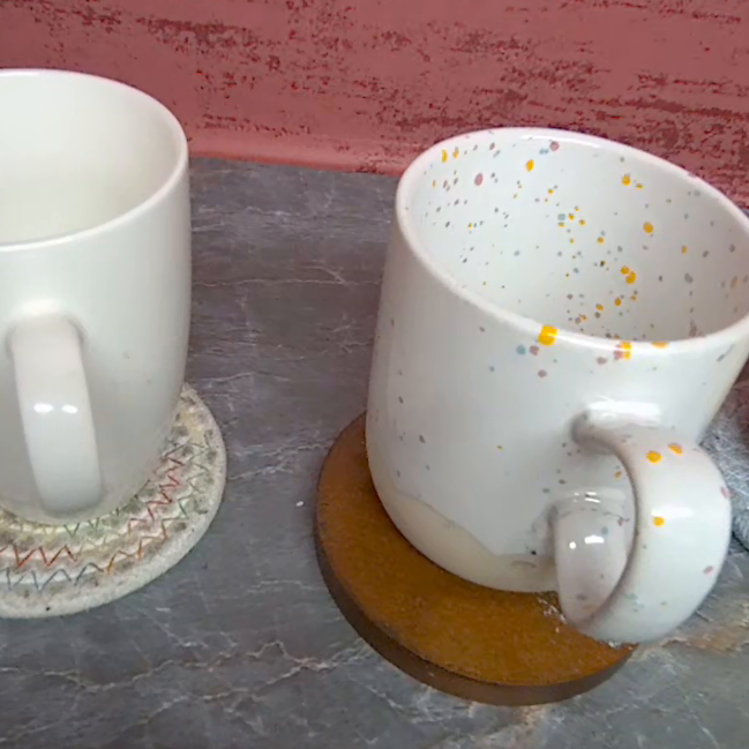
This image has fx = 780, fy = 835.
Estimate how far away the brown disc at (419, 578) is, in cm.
21.9
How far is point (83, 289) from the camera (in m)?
0.168
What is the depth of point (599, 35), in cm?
39.8
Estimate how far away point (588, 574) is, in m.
0.167
